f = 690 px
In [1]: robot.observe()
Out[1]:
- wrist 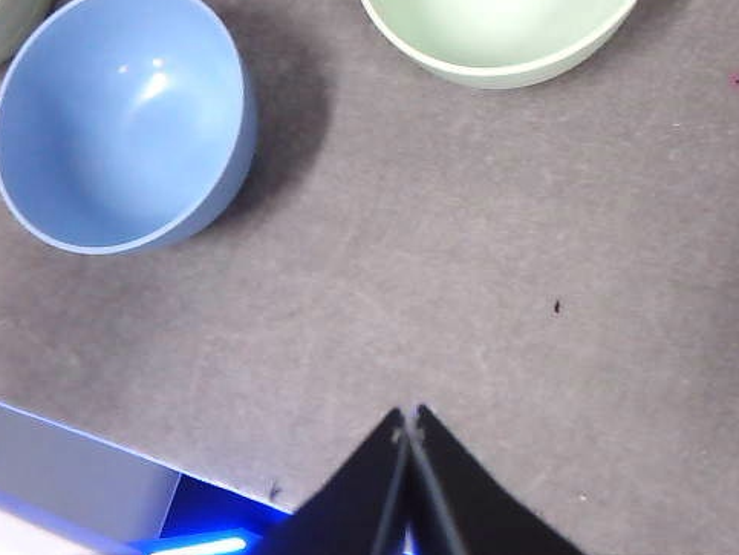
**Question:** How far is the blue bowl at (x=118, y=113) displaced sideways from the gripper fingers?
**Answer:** Left by 16.3 centimeters

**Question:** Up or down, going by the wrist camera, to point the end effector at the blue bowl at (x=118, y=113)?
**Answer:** Up

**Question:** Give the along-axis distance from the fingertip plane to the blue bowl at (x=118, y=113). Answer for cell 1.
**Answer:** 28.5 centimeters

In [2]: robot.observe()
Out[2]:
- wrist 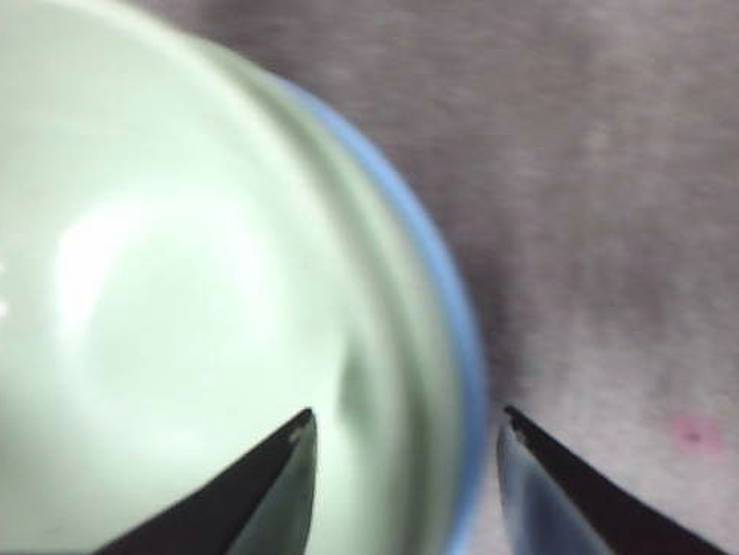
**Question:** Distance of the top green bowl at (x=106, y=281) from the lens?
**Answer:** 18.0 centimeters

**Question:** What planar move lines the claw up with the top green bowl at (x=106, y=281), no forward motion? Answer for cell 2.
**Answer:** Left by 7.9 centimeters, up by 1.0 centimeters

